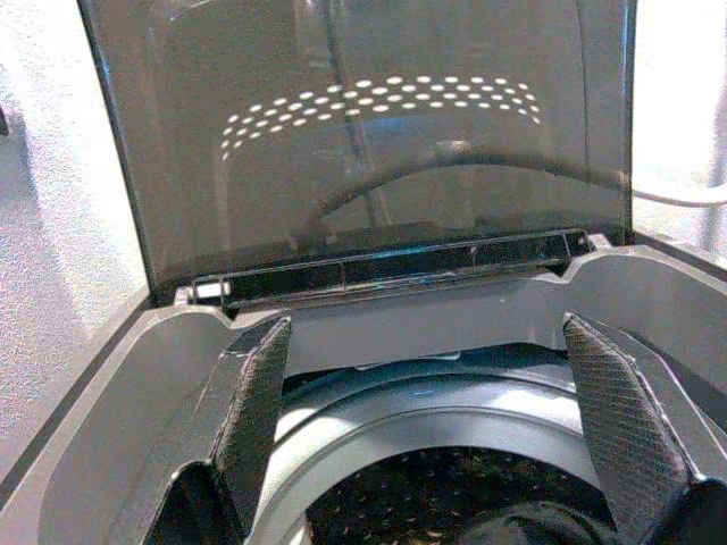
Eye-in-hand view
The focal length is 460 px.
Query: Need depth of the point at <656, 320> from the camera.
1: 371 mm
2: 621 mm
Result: 1
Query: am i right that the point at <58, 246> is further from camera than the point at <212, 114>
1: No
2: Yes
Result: 2
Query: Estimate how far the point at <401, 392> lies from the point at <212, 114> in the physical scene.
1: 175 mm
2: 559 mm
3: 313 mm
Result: 3
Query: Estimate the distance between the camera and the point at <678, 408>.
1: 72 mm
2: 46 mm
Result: 1
